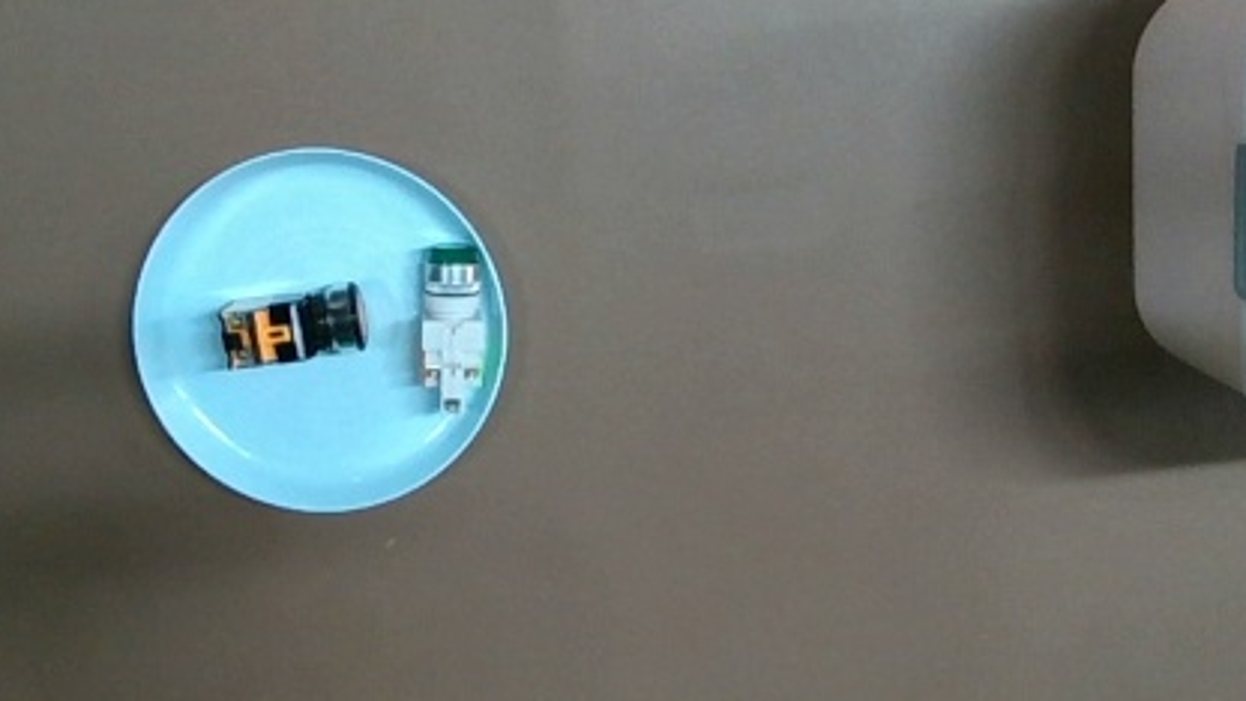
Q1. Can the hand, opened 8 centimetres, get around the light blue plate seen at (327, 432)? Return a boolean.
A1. false

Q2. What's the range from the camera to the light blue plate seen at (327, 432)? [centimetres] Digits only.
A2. 60.2

